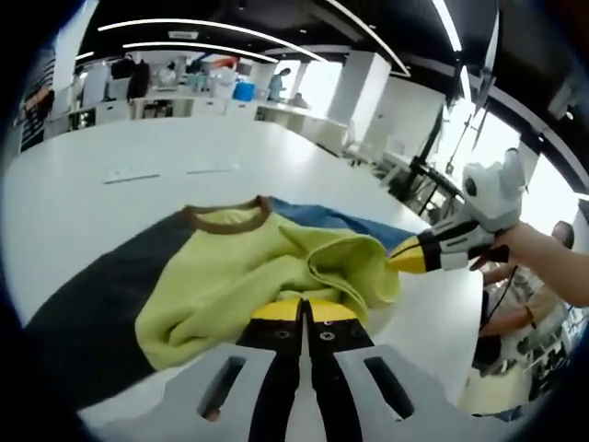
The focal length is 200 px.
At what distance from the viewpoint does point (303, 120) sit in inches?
105.14

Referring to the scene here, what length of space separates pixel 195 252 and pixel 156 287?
64 mm

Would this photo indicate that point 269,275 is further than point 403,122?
No

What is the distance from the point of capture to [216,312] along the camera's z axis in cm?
13.3

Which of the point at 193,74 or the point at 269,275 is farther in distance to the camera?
the point at 193,74

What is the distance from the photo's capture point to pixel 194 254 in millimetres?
193

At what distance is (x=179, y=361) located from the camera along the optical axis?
0.10 meters

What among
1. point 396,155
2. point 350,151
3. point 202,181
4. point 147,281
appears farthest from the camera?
point 350,151

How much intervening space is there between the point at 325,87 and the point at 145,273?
5.43 m

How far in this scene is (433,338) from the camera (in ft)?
0.60

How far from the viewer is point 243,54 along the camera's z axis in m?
4.32

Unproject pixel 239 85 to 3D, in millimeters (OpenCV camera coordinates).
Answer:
(-756, -1592, 1875)

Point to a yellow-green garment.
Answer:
(248,277)

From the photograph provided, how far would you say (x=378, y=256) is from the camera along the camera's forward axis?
20.0cm

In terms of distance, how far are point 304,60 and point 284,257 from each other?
639.9 centimetres

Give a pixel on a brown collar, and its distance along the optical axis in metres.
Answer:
(226, 218), 0.258 metres

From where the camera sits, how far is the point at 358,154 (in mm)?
3080

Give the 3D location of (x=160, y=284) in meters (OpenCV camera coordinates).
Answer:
(-0.140, 0.066, 0.147)
